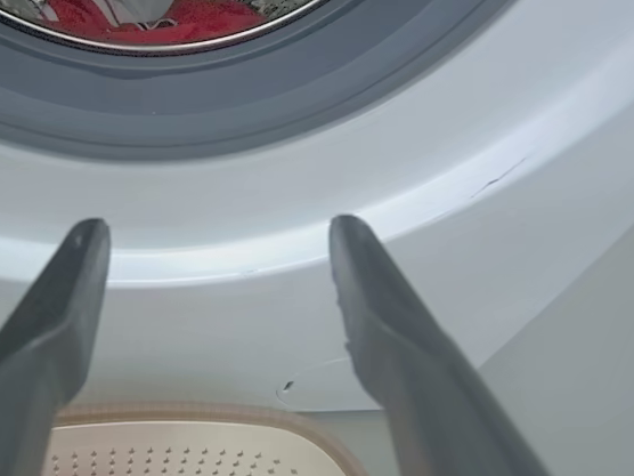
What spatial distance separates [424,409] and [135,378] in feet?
1.204

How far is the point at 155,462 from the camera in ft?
1.291

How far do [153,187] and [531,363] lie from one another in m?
0.512

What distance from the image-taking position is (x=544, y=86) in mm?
283

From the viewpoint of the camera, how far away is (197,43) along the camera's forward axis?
1.045ft

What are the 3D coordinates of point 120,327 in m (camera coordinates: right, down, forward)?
(-0.123, 0.056, 0.344)

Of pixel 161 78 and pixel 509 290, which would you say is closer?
pixel 161 78

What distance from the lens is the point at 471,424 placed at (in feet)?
0.229

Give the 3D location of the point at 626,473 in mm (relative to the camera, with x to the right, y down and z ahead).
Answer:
(296, 227, 603)

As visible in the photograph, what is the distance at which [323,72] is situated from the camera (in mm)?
258

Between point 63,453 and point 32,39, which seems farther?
point 63,453

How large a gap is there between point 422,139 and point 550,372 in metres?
0.450

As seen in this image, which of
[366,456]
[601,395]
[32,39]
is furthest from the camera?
[601,395]

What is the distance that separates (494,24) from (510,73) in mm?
29

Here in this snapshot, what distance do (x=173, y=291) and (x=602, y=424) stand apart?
507 mm

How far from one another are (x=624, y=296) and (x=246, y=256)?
0.609 meters

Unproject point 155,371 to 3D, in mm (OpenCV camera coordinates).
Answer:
(-115, 96, 398)

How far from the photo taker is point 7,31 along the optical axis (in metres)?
0.267

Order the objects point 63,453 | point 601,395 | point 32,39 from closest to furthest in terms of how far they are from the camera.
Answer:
point 32,39 → point 63,453 → point 601,395

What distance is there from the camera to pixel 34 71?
24.8 centimetres

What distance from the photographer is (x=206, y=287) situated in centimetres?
32.7

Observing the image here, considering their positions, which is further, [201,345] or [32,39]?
[201,345]

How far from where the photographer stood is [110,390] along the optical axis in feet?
1.346
